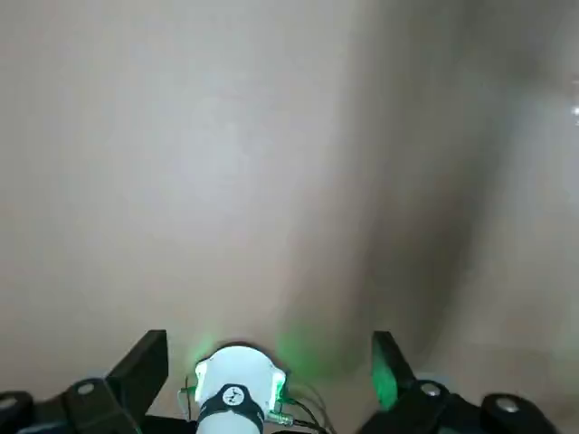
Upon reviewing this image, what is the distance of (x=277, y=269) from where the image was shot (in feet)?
2.131

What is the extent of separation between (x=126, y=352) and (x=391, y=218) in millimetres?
620

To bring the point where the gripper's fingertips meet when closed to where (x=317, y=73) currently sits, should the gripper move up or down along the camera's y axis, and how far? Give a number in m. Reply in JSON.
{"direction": "up", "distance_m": 0.266}

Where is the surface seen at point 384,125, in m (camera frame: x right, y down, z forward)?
(0.143, -0.148, 0.535)

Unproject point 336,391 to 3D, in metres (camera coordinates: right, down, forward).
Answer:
(0.101, 0.378, 0.781)

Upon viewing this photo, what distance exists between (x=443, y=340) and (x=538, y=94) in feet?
1.558

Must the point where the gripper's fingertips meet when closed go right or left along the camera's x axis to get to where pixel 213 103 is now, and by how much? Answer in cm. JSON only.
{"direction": "left", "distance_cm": 10.9}

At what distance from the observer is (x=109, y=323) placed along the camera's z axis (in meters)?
0.719

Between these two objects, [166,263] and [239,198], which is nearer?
[239,198]

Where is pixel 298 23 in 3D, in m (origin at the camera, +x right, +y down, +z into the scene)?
(0.010, -0.273, 0.480)

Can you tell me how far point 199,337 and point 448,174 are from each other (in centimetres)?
57.0

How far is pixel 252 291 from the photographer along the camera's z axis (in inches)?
26.48

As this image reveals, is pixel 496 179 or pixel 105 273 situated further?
pixel 105 273

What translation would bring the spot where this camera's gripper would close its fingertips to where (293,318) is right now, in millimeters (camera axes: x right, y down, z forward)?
(13, 142, 541)

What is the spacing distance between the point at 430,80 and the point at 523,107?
5.84 inches

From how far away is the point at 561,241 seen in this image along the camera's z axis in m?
0.609

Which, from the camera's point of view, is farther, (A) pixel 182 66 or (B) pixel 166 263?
(B) pixel 166 263

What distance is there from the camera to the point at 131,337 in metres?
0.735

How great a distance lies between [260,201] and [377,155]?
0.205m

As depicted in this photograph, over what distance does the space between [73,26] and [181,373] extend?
67.9 centimetres

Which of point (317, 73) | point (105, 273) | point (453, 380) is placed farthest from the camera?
point (453, 380)

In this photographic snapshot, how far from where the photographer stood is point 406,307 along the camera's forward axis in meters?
0.678

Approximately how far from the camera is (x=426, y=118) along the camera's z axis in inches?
20.80

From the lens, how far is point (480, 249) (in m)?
0.620

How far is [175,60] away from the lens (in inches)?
19.85

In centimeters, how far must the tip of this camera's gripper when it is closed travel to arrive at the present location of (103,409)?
8.1

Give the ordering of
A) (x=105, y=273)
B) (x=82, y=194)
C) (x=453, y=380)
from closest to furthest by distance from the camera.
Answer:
1. (x=82, y=194)
2. (x=105, y=273)
3. (x=453, y=380)
